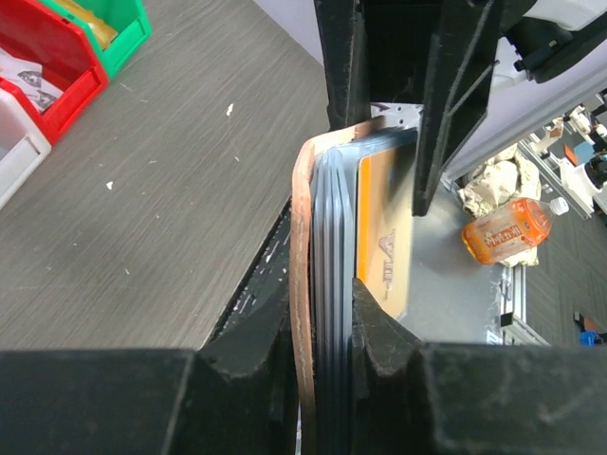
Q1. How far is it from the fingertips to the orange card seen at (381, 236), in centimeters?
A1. The orange card seen at (381, 236) is 3.2cm away.

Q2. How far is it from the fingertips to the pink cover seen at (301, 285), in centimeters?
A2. The pink cover seen at (301, 285) is 5.3cm away.

